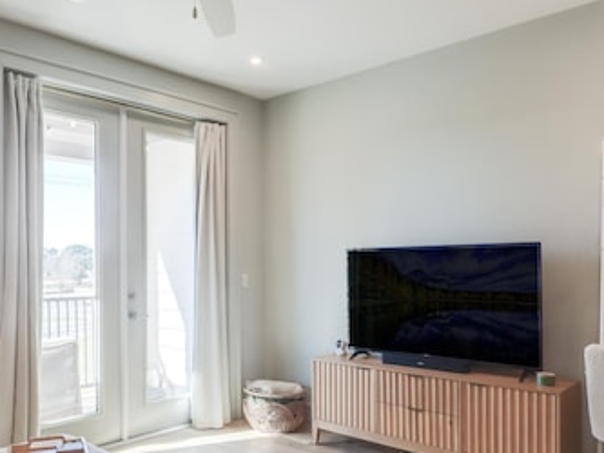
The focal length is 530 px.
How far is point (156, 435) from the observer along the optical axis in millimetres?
3633

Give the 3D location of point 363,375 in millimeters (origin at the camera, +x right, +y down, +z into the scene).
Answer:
(384, 982, 3434)

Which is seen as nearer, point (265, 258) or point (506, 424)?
point (506, 424)

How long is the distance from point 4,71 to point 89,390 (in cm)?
209

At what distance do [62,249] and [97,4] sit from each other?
4.82 feet

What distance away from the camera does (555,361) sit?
3.24m

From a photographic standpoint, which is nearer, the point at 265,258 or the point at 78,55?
the point at 78,55

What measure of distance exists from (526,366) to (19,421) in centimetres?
288

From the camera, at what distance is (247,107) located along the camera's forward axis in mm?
4561

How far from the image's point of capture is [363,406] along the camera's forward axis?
3.41m

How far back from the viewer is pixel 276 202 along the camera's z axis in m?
4.58

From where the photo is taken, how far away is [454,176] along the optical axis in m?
3.68

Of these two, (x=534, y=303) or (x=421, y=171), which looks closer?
(x=534, y=303)

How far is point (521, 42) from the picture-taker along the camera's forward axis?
3502 mm

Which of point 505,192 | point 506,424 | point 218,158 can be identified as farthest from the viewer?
point 218,158

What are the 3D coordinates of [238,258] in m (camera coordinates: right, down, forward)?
(-0.55, 0.27, 4.34)

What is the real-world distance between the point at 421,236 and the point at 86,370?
8.14 feet

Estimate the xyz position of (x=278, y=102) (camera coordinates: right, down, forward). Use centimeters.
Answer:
(-23, -104, 463)

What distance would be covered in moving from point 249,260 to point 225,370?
959 mm

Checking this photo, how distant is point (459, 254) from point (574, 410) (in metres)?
1.03

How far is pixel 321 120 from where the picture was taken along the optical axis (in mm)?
4334

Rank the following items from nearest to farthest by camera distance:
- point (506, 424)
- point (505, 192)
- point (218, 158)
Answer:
point (506, 424) → point (505, 192) → point (218, 158)

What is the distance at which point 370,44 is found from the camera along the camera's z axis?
12.0 ft
